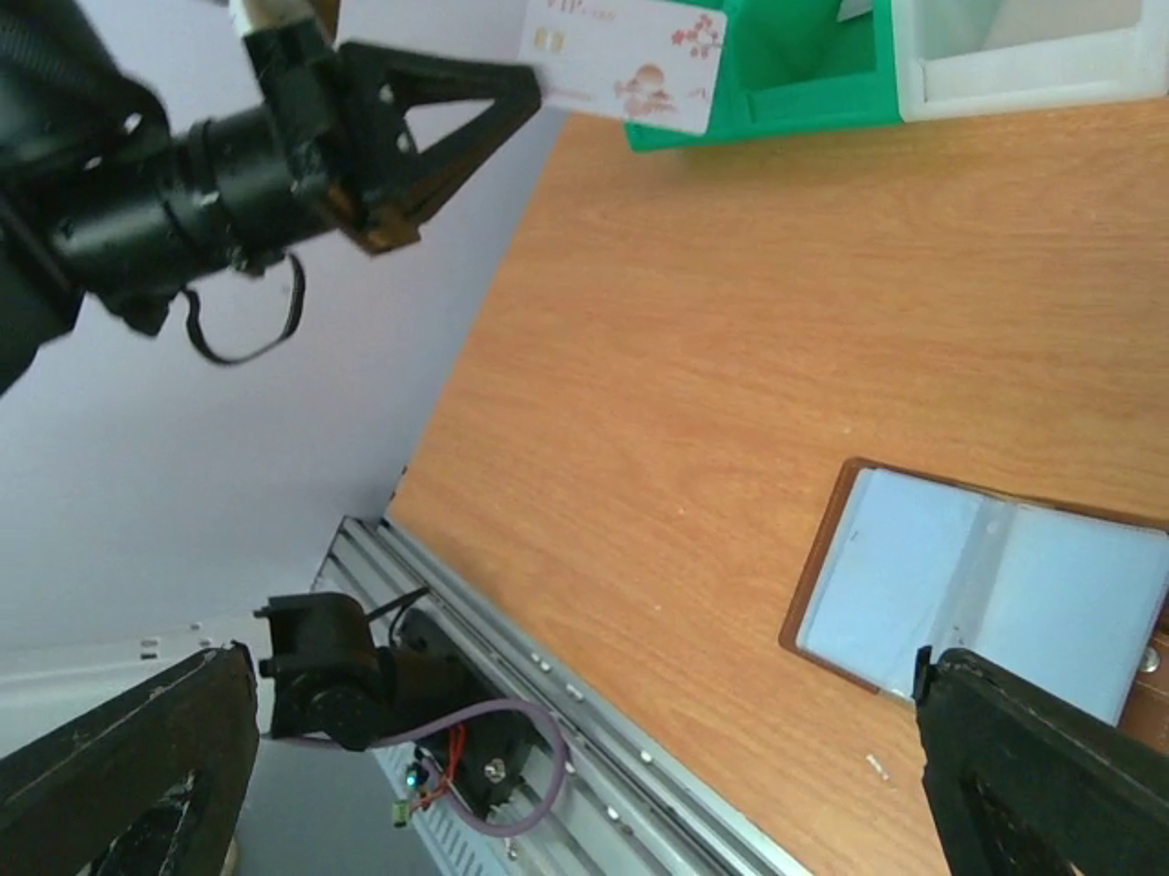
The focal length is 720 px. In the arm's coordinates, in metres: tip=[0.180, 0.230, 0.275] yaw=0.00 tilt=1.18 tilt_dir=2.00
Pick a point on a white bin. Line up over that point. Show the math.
White bin: pixel (976, 35)
Going straight down, the gripper lands at: (1108, 801)
Offset right in the picture ≈ 0.066 m (measured parallel to the ground, though from here the point appears left of the landing spot)
Offset up in the picture ≈ 0.370 m
Picture right, in the arm's axes = (cos(yaw), sin(yaw)) = (cos(0.00), sin(0.00)) = (1.000, 0.000)
Picture up, in the arm's axes = (-sin(yaw), cos(yaw)) = (0.000, 1.000)
Move = offset right * picture right + offset up * picture up = 0.066 * (1.000, 0.000) + 0.370 * (0.000, 1.000) = (0.066, 0.370) m
Goal = tip + move = (0.180, 0.230) + (0.066, 0.370) = (0.246, 0.600) m
Distance to move = sqrt(0.066^2 + 0.370^2) = 0.376 m
Lined up to begin with (within 0.02 m)? 0.376 >= 0.02, so no
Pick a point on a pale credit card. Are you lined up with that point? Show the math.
Pale credit card: pixel (614, 59)
Going straight down, the gripper lands at: (1108, 801)
Offset right in the picture ≈ -0.047 m
Offset up in the picture ≈ 0.276 m
Picture right, in the arm's axes = (cos(yaw), sin(yaw)) = (cos(0.00), sin(0.00)) = (1.000, 0.000)
Picture up, in the arm's axes = (-sin(yaw), cos(yaw)) = (0.000, 1.000)
Move = offset right * picture right + offset up * picture up = -0.047 * (1.000, 0.000) + 0.276 * (0.000, 1.000) = (-0.047, 0.276) m
Goal = tip + move = (0.180, 0.230) + (-0.047, 0.276) = (0.133, 0.506) m
Distance to move = sqrt((-0.047)^2 + 0.276^2) = 0.280 m
Lined up (within 0.02 m)? 0.280 >= 0.02, so no
